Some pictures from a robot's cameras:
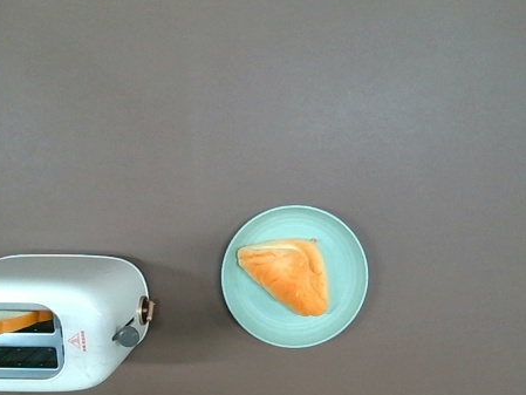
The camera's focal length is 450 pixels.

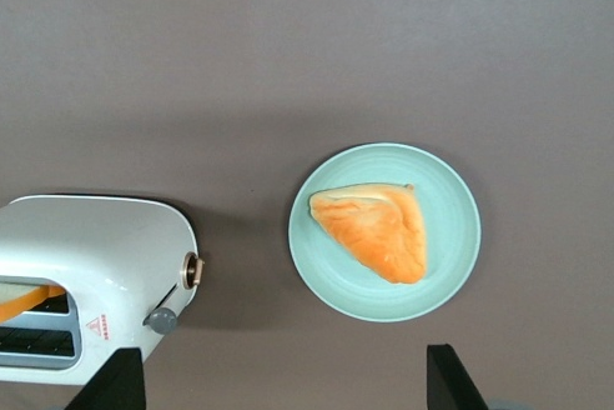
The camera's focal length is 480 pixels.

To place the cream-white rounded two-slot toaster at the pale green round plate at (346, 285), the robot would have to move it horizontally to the right in the image.
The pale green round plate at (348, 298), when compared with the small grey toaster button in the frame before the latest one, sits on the right.
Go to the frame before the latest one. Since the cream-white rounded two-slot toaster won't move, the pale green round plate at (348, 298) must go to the left in the image to meet it.
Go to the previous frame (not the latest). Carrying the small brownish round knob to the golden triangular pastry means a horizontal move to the right in the frame.
